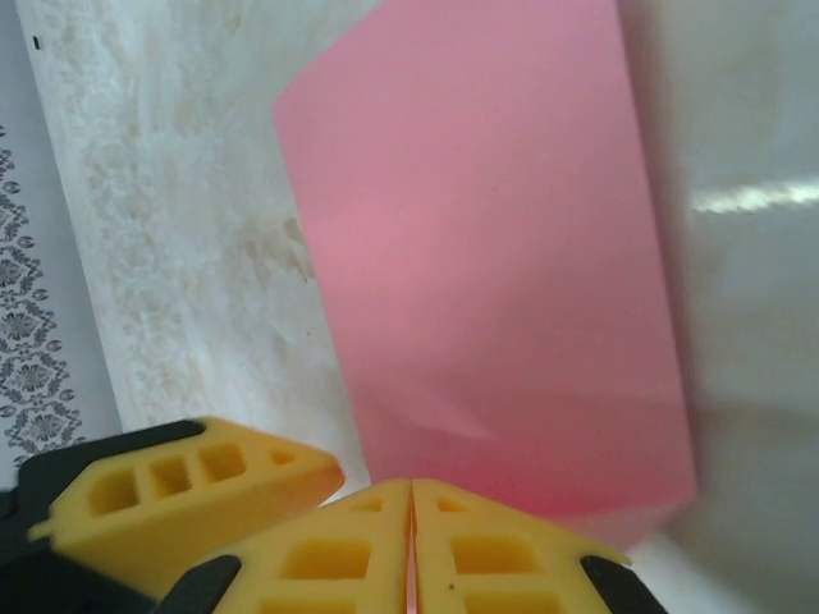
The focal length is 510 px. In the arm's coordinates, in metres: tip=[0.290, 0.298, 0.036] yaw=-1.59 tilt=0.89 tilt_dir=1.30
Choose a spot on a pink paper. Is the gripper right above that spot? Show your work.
Pink paper: at (458, 140)
Where the gripper would land: (503, 454)
Gap right in the image ~ -0.013 m
Gap up in the image ~ 0.066 m
Image right, in the arm's axes = (cos(yaw), sin(yaw)) = (cos(-1.59), sin(-1.59)) = (-0.019, -1.000)
Image up, in the arm's axes = (-sin(yaw), cos(yaw)) = (1.000, -0.019)
Move = gap right * image right + gap up * image up = -0.013 * (-0.019, -1.000) + 0.066 * (1.000, -0.019) = (0.066, 0.012) m
Goal = tip + move = (0.290, 0.298) + (0.066, 0.012) = (0.356, 0.310) m
Length of the move = sqrt(0.066**2 + 0.012**2) = 0.067 m
Lined up (within 0.02 m)? 0.067 >= 0.02, so no
